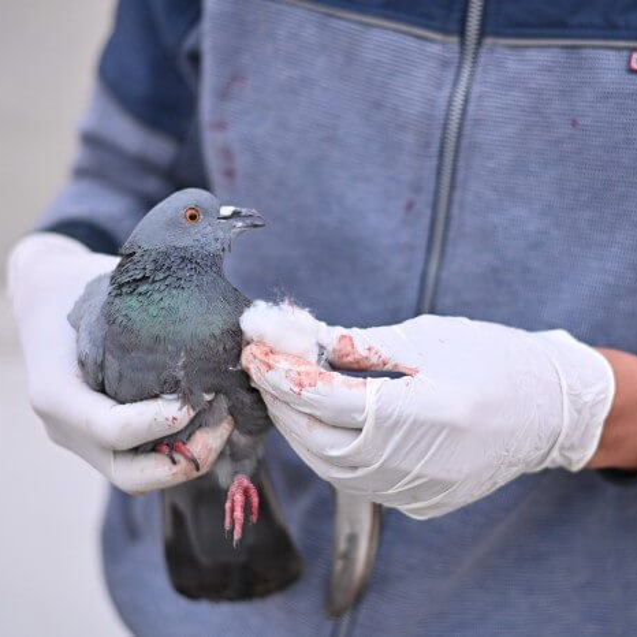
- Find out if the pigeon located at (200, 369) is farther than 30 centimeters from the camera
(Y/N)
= Y
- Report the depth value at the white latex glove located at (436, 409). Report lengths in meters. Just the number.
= 0.65
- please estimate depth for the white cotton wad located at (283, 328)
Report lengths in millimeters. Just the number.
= 643
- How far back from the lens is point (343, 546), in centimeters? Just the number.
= 73
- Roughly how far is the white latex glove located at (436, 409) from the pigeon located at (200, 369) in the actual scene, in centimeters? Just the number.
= 12
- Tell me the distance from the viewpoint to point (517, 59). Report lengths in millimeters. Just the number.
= 700
